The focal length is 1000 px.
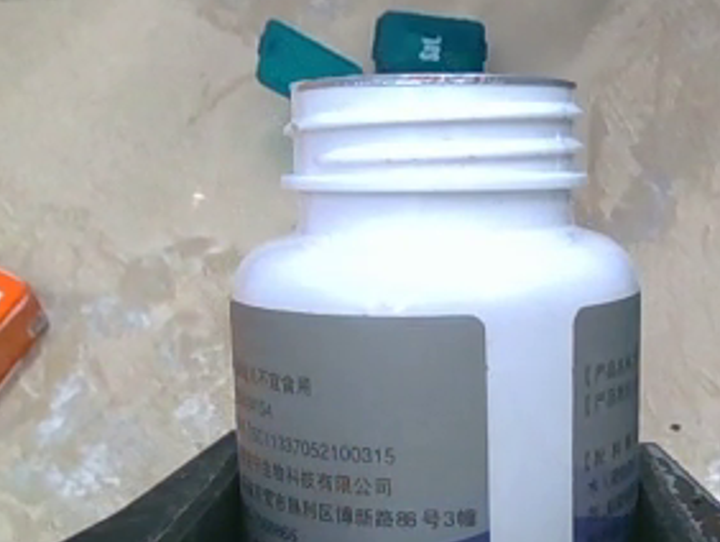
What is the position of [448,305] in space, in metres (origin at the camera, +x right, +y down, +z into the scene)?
(0.009, 0.004, 0.101)

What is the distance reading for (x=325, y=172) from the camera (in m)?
0.111

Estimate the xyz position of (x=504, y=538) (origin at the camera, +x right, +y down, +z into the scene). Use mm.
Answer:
(15, 28, 103)

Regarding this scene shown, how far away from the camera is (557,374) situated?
10.3 cm

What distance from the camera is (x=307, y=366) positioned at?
0.346 ft

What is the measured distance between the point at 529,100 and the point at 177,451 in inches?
8.71

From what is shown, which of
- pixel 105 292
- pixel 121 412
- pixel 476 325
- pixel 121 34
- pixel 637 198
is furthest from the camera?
pixel 121 34

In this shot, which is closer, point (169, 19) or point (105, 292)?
point (105, 292)

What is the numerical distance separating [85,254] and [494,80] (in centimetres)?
25.3

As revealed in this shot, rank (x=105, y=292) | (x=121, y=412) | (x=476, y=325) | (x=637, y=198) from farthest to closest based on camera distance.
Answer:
(x=637, y=198) → (x=105, y=292) → (x=121, y=412) → (x=476, y=325)

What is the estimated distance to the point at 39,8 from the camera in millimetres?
391

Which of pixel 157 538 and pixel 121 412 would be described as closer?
pixel 157 538

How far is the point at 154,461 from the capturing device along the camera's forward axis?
0.302 metres

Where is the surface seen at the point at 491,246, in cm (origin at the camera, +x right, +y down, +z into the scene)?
(1.4, -0.3, 10.5)

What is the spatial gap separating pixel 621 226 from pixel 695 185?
1.44 inches

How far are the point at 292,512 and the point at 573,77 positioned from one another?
30.5 centimetres

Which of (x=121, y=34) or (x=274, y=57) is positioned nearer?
(x=274, y=57)

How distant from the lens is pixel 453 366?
0.101m

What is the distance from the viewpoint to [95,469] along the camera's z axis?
0.301m

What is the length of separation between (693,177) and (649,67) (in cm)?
5.4

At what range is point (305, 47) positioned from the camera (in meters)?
0.335

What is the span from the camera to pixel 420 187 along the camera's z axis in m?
0.106

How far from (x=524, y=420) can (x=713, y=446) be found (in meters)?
0.229
